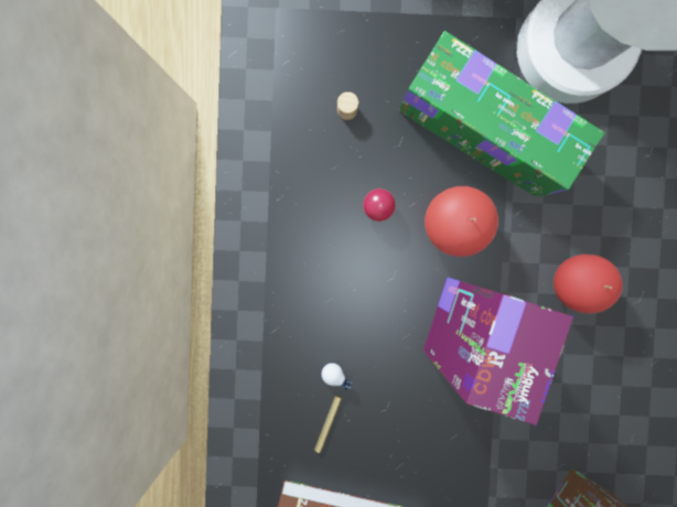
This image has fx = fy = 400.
the spot at (90, 152) distance from viewpoint:
26 inches
more remote of the spot at (479, 405) and the ball at (379, 205):
The ball at (379, 205)
estimated 3D distance, the spot at (347, 331) to the ball at (379, 205):
7 inches
